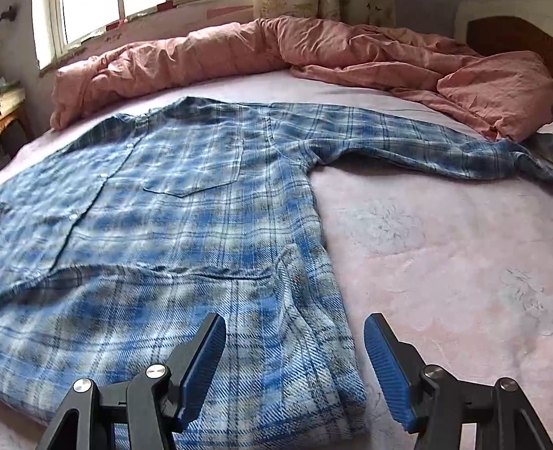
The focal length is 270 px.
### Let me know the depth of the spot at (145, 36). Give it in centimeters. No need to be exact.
90 cm

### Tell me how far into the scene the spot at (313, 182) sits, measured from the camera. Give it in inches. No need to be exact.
11 in

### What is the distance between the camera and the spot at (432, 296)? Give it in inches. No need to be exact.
6 in

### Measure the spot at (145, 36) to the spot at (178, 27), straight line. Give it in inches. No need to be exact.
6 in

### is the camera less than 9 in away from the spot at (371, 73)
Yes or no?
no

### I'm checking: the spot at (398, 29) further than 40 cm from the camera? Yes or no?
yes

